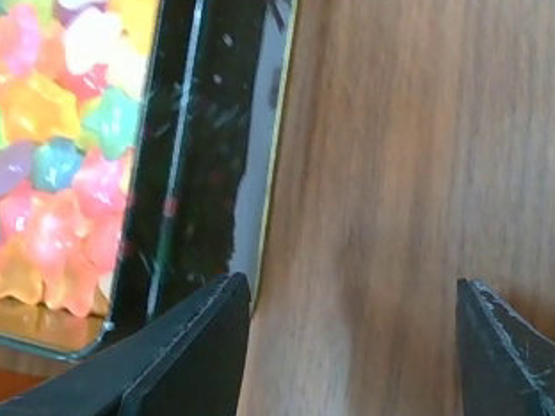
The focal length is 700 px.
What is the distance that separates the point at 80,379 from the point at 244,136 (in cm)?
8.7

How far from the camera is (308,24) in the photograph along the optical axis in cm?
19.3

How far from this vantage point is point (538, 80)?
0.161 meters

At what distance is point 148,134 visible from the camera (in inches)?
5.76

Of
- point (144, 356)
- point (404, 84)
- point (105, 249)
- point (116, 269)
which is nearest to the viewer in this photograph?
point (144, 356)

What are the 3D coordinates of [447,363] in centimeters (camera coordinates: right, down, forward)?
(4.2, 3.8, 16.7)

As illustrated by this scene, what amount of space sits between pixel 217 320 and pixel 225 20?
7.1cm

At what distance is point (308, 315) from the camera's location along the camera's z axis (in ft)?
0.612

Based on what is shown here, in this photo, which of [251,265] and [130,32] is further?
[130,32]

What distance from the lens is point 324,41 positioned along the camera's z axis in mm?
190

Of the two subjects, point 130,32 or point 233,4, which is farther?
point 130,32

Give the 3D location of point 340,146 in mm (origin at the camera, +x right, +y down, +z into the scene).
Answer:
(17, -17, 185)

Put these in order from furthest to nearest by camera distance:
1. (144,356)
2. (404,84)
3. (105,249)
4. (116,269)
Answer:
1. (105,249)
2. (404,84)
3. (116,269)
4. (144,356)

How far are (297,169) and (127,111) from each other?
0.053 m

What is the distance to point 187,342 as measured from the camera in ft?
0.354

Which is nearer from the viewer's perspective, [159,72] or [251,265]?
[159,72]

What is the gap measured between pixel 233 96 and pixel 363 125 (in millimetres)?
37

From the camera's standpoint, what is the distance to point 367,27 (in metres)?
0.184

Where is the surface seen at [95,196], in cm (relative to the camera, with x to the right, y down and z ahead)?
(-5.1, -0.4, 20.9)

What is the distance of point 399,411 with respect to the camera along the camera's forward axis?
0.172 m

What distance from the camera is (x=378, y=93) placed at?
0.181 m

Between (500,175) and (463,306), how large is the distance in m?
0.045

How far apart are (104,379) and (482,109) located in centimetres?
11.3
